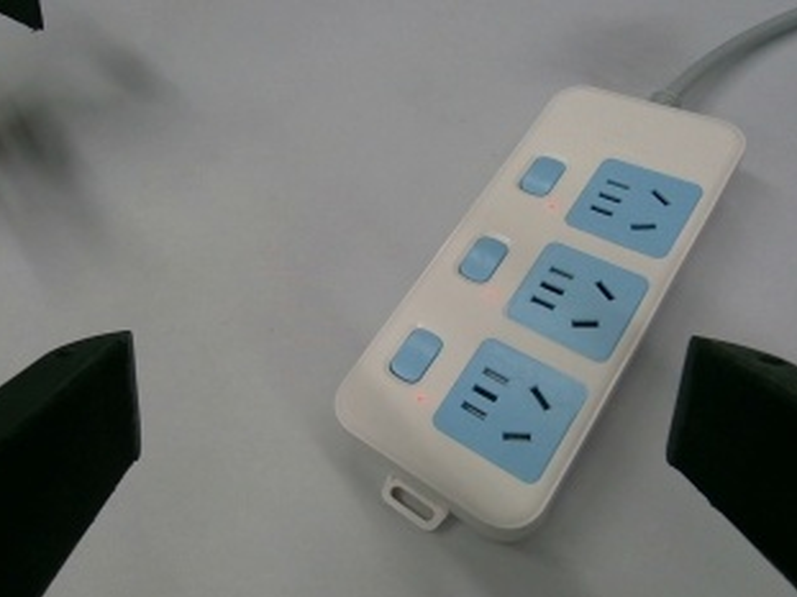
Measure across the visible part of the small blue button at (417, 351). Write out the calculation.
Actual size ≈ 1.8 cm
Opposite edges: (400, 378), (430, 333)
Apparent size = √((430 − 400)² + (378 − 333)²) = 54 px
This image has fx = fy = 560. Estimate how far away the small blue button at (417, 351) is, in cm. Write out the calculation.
Distance = focal length × actual size / apparent size = 560 × 1.8 / 54 = 18.7 cm
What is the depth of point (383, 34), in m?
0.315
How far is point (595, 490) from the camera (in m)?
0.172
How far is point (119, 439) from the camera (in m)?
0.086
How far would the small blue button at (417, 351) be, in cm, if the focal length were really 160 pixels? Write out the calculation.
Distance = focal length × actual size / apparent size = 160 × 1.8 / 54 = 5.3 cm
